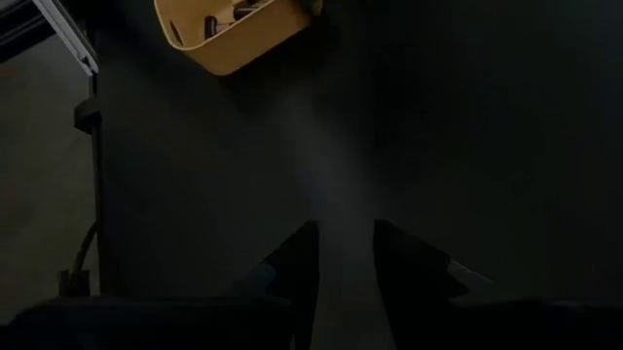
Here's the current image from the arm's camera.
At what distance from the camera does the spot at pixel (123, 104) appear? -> 363 mm.
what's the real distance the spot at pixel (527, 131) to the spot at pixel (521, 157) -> 21 mm.
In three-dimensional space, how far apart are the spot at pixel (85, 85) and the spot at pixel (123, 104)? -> 78 mm.
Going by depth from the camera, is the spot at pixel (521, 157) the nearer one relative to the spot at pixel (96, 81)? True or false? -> True.
